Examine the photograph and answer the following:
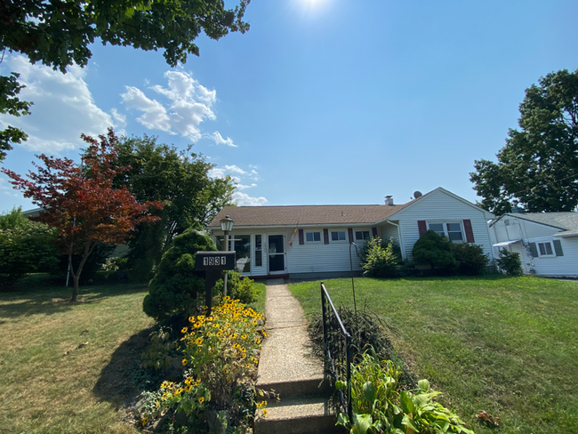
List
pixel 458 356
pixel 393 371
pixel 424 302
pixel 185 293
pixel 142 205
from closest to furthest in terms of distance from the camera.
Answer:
1. pixel 393 371
2. pixel 458 356
3. pixel 185 293
4. pixel 424 302
5. pixel 142 205

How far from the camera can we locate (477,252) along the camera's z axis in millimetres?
11992

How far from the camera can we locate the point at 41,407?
2.87 m

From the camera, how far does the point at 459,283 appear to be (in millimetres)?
9055

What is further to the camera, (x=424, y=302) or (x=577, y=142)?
(x=577, y=142)

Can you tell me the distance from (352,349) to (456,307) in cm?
357

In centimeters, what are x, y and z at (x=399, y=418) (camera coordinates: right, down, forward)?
(100, 183, 226)

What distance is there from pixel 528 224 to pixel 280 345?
2082cm

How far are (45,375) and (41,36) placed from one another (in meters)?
4.40

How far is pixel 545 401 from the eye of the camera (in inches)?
110

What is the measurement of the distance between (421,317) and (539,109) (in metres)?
32.1

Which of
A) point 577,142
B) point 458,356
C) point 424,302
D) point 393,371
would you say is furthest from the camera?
point 577,142

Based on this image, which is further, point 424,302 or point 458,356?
point 424,302

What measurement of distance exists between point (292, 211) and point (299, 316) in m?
9.83

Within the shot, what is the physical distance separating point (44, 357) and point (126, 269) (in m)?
10.3

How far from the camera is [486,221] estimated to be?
13.7 m

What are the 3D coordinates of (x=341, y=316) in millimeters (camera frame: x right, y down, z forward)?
(910, 1706, 4289)

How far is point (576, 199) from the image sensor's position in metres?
24.0

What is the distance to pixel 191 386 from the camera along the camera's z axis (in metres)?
2.70

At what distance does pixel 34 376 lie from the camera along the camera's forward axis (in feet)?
11.2

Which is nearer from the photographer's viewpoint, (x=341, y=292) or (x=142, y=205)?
(x=341, y=292)

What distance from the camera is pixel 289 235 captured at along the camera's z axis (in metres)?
13.1

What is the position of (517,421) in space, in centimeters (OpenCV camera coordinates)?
(235, 210, 256)
